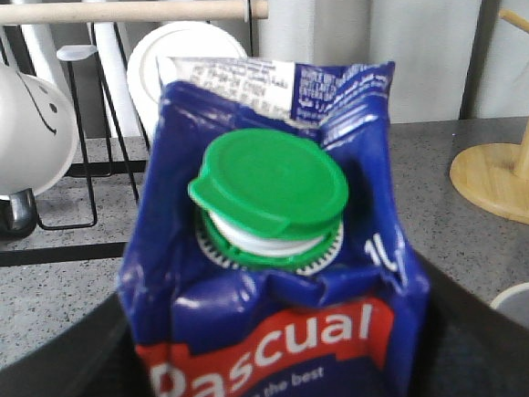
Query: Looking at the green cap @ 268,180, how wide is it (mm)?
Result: 27 mm, roughly.
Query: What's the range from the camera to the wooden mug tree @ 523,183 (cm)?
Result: Around 42 cm.
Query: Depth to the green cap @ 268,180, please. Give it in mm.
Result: Maybe 81 mm.
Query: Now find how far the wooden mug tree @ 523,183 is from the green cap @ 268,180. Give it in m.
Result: It's about 0.40 m.
